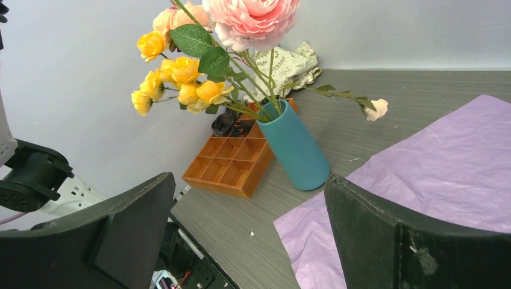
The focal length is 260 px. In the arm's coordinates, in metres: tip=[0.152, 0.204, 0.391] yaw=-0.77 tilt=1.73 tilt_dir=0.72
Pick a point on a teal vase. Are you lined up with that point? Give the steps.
Teal vase: at (297, 152)
Where the gripper would land if lowered vertically: below the picture
Error right in the picture ~ -0.030 m
Error up in the picture ~ 0.294 m
Picture right, in the arm's axes = (cos(yaw), sin(yaw)) = (cos(-0.77), sin(-0.77)) = (0.718, -0.696)
Picture up, in the arm's axes = (-sin(yaw), cos(yaw)) = (0.696, 0.718)
Move = error right * picture right + error up * picture up = -0.030 * (0.718, -0.696) + 0.294 * (0.696, 0.718) = (0.183, 0.232) m
New position = tip + move = (0.152, 0.204) + (0.183, 0.232) = (0.335, 0.436) m
Distance to move = sqrt(0.183**2 + 0.232**2) = 0.295 m
Lined up (within 0.02 m)? 0.295 >= 0.02, so no
